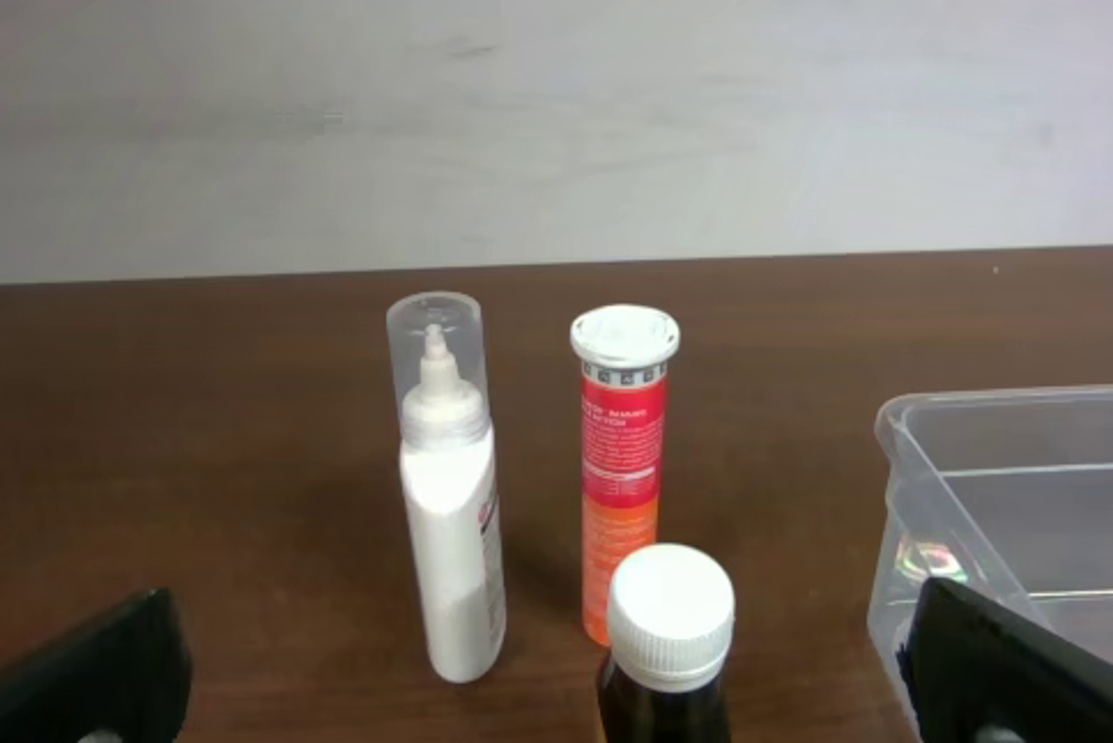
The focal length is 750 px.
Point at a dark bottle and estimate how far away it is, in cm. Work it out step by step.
Location: (672, 596)
Endpoints: (608, 657), (723, 659)
Apparent size = √((723 - 608)² + (659 - 657)²) = 115 px
Actual size ≈ 2.7 cm
Distance from the camera = focal length × actual size / apparent size = 750 × 2.7 / 115 = 17.6 cm
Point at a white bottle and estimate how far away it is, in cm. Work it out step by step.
Location: (447, 452)
Endpoints: (407, 506), (495, 500)
Apparent size = √((495 - 407)² + (506 - 500)²) = 88 px
Actual size ≈ 2.9 cm
Distance from the camera = focal length × actual size / apparent size = 750 × 2.9 / 88 = 24.7 cm
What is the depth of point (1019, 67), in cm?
55.9
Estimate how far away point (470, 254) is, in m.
0.623
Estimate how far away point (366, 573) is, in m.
0.336
